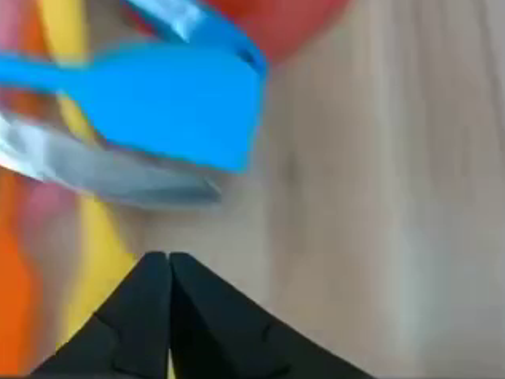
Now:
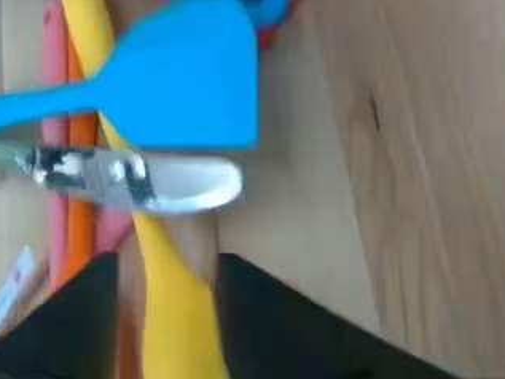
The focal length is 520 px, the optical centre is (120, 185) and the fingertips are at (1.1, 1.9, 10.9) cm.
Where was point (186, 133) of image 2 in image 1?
[177, 145]
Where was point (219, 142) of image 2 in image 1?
[207, 161]
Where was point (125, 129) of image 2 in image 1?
[101, 123]
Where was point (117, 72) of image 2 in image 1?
[110, 73]
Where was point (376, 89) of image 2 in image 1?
[301, 158]
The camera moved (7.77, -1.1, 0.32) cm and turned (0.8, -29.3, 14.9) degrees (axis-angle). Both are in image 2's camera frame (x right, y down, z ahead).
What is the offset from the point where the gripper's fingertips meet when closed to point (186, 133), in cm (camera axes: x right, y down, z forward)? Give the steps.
Match in image 1: (177, 145)
Lens distortion: small
Corrected for the turn = (177, 145) rotated by (-0.8, 29.3, -14.9) degrees = (472, 89)
Shift in x = 472 - 186 = 286 px
Pixels from centre = 472 - 120 = 352 px
Depth = (focal length · move right - pixels from centre · move ahead) / shift = (520 · 7.77 - 352 · 0.32) / 286 = (4040.4 - 112.64) / 286 = 3927.76 / 286 = 13.7 cm
Right of the camera = (x - centre x) · depth / focal length = (186 - 120) · 13.7 / 520 = 1.7 cm
Down from the camera = (y - centre y) · depth / focal length = (133 - 185) · 13.7 / 520 = -1.4 cm
From the fingertips = (right, down, depth) - fingertips = (1.7, -1.4, 13.7) - (1.1, 1.9, 10.9) = (0.6, -3.3, 2.8) cm
Between the fingers? no
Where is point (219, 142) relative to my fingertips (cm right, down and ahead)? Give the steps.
Match in image 1: (207, 161)
Lens distortion: small
Corrected for the turn = (207, 161) rotated by (-0.8, 29.3, -14.9) degrees = (522, 95)
Shift in x = 522 - 219 = 303 px
Pixels from centre = 522 - 120 = 402 px
Depth = (focal length · move right - pixels from centre · move ahead) / shift = (520 · 7.77 - 402 · 0.32) / 303 = (4040.4 - 128.64) / 303 = 3911.76 / 303 = 12.9 cm
Right of the camera = (x - centre x) · depth / focal length = (219 - 120) · 12.9 / 520 = 2.5 cm
Down from the camera = (y - centre y) · depth / focal length = (142 - 185) · 12.9 / 520 = -1.1 cm
From the fingertips = (right, down, depth) - fingertips = (2.5, -1.1, 12.9) - (1.1, 1.9, 10.9) = (1.4, -3.0, 2.0) cm
Between the fingers? no
